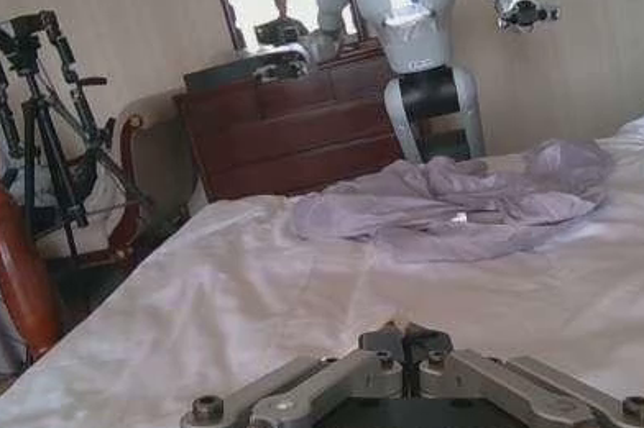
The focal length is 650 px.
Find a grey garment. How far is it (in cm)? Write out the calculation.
Position in the image: (444, 210)
Edge pixels: (295, 229), (601, 189)
Apparent size = sqrt((601 - 295)^2 + (229 - 189)^2) = 309 px
Real size: about 57.4 cm
Distance from the camera = focal length * real size / apparent size = 650 * 57.4 / 309 = 120.7 cm
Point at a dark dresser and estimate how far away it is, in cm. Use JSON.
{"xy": [304, 133], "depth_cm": 309.7}
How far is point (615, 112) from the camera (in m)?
3.384
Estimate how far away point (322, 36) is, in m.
1.935
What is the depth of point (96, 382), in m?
0.835
